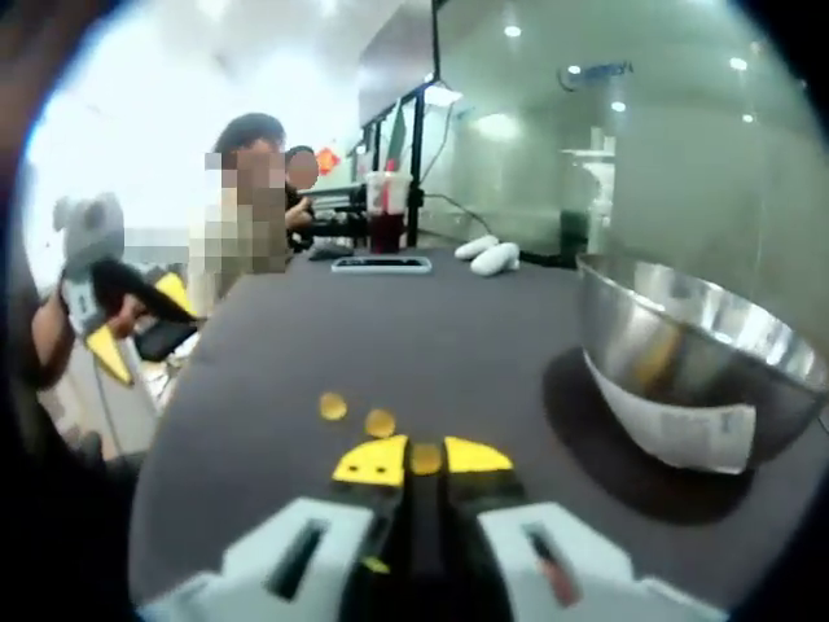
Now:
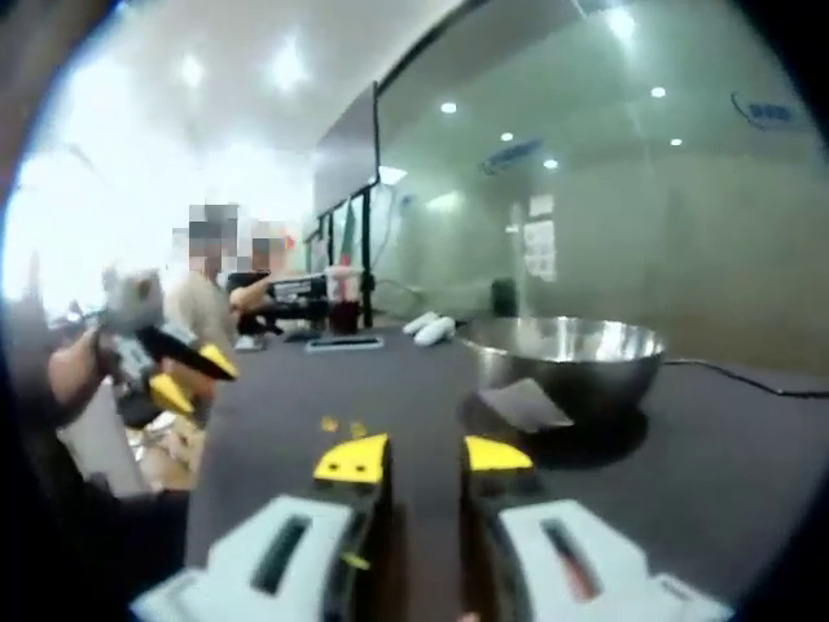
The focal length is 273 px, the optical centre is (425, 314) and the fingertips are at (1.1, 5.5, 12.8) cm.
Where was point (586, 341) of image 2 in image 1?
[725, 317]
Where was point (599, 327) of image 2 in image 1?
[742, 305]
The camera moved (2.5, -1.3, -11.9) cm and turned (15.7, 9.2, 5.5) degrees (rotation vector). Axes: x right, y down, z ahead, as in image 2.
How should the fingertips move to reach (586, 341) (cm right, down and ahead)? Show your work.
Match in image 1: (725, 317)
Lens distortion: too large to triangulate
Estimated depth: about 26.1 cm
Right of the camera: about 17.5 cm
Down from the camera: about 3.0 cm
Offset = (right, down, depth) - fingertips = (17.5, 3.0, 26.1) - (1.1, 5.5, 12.8) = (16.4, -2.5, 13.3) cm
Would the fingertips close on that exact spot? no
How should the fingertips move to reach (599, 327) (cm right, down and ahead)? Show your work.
Match in image 1: (742, 305)
Lens distortion: too large to triangulate
Estimated depth: about 26.3 cm
Right of the camera: about 19.5 cm
Down from the camera: about 1.4 cm
Offset = (right, down, depth) - fingertips = (19.5, 1.4, 26.3) - (1.1, 5.5, 12.8) = (18.4, -4.1, 13.5) cm
Would the fingertips close on that exact spot? no
